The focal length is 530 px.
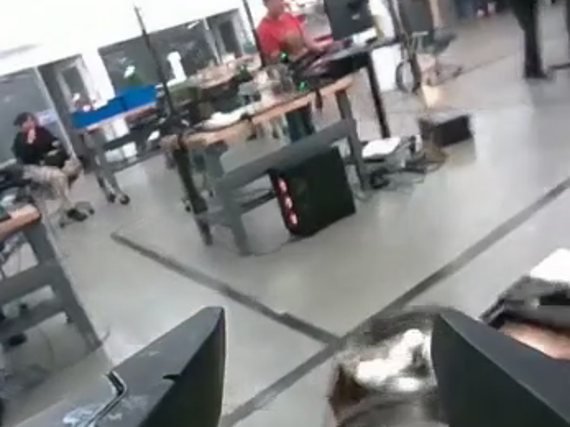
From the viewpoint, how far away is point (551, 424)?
0.216ft

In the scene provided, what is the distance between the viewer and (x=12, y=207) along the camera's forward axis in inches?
117.30

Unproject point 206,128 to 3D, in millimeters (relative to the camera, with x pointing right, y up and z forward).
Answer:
(-516, 548, 3527)

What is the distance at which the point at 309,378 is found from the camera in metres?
2.090

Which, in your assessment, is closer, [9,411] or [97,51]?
[9,411]

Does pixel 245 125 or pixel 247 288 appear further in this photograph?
pixel 245 125

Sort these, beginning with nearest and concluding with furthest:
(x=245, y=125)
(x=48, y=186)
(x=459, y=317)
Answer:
(x=459, y=317) → (x=245, y=125) → (x=48, y=186)

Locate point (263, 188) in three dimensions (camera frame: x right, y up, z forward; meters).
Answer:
(-0.149, 0.172, 3.727)

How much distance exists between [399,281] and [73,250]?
342.3 cm

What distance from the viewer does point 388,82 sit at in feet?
15.863

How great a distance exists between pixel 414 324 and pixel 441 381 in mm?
204

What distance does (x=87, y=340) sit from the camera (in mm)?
2960

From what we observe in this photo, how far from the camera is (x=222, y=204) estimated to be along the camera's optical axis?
3508 mm

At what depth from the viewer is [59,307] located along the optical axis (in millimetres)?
3047

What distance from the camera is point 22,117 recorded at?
4.804 m

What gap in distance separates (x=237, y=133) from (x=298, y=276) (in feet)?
3.410

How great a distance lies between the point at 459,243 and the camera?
283.1cm

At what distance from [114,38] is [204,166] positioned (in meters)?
2.300

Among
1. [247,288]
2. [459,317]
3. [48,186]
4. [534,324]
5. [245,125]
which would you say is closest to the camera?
[459,317]

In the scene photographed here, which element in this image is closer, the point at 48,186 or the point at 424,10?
the point at 48,186

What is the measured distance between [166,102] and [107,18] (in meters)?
1.837

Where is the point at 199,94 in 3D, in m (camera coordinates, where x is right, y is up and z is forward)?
(-0.578, 0.800, 3.660)

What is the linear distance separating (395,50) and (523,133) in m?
1.346
